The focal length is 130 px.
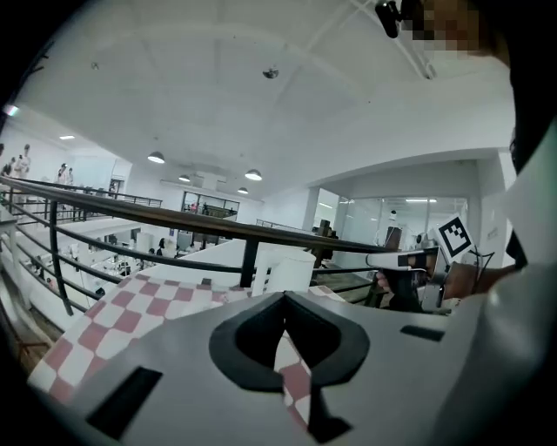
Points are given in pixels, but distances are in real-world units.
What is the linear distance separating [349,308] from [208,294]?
54.1cm

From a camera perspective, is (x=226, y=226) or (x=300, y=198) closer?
(x=226, y=226)

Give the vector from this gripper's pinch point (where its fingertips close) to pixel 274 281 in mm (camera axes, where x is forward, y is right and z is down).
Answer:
(260, -26, 114)

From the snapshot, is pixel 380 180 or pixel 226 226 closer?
pixel 226 226

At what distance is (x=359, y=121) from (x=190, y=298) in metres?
3.10

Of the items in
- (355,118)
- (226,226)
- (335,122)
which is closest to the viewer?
(226,226)

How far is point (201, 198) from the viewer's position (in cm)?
567.2

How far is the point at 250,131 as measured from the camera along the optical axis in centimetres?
315.5

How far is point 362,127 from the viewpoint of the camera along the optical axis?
5.708ft

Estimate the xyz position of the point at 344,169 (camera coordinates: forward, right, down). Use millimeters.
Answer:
(2170, 1170, -1030)

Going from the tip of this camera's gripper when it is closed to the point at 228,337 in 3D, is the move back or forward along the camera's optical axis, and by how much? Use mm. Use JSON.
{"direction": "back", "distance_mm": 64}

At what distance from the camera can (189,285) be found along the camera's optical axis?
0.46 metres

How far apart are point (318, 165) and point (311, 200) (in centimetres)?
105.4

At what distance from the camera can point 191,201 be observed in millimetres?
5520

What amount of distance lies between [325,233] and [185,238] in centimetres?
642.3

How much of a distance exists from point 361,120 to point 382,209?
8.411ft

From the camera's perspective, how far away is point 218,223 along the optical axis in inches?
22.17

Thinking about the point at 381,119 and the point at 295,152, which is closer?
the point at 381,119

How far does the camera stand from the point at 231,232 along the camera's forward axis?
0.59 metres

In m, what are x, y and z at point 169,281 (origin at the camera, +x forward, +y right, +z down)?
(0.427, -0.465, 0.237)

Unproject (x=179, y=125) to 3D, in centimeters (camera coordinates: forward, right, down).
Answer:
(274.2, -298.6, -297.8)

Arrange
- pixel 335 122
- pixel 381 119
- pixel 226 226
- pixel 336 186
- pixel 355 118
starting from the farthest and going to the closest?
pixel 336 186, pixel 335 122, pixel 355 118, pixel 381 119, pixel 226 226

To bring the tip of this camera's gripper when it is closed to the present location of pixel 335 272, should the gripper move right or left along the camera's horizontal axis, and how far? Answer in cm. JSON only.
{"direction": "right", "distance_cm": 40.7}

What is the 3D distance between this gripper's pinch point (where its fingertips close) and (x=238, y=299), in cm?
46.8

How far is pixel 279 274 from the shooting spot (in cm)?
36.6

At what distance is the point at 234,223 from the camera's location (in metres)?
0.59

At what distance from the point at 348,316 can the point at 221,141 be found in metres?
4.89
